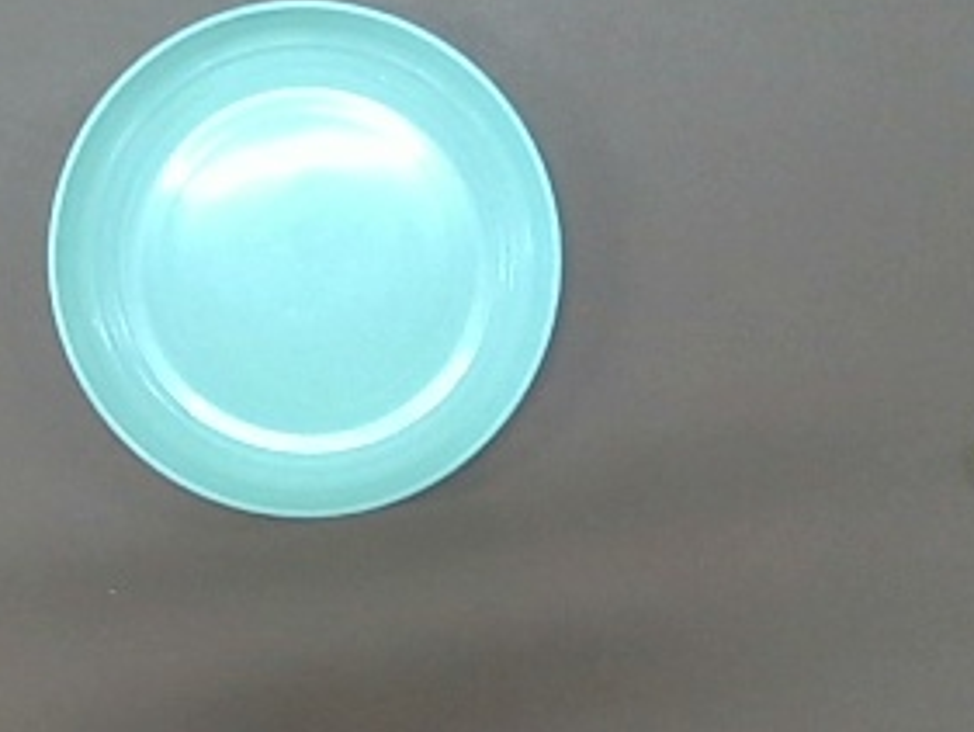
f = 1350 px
Q: Tell me how far into the scene the plate at (303, 213) sits, measured from the camera.
1) 256 millimeters
2) 124 millimeters
3) 530 millimeters
4) 60 millimeters
A: 3
Q: How broad is the plate at (303, 213)?
1) 196 millimeters
2) 135 millimeters
A: 1
